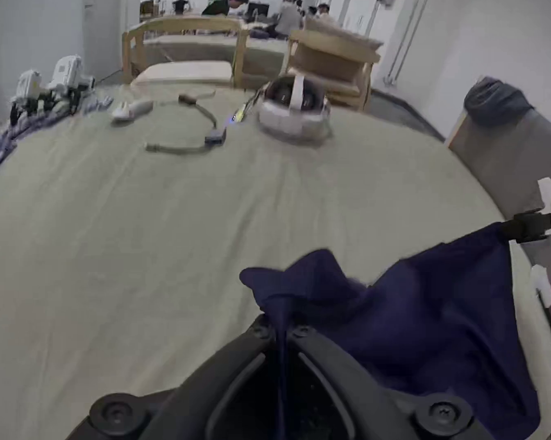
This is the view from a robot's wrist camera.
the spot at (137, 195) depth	12.9 in.
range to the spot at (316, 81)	46.2 in.
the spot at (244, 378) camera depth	2.5 in.
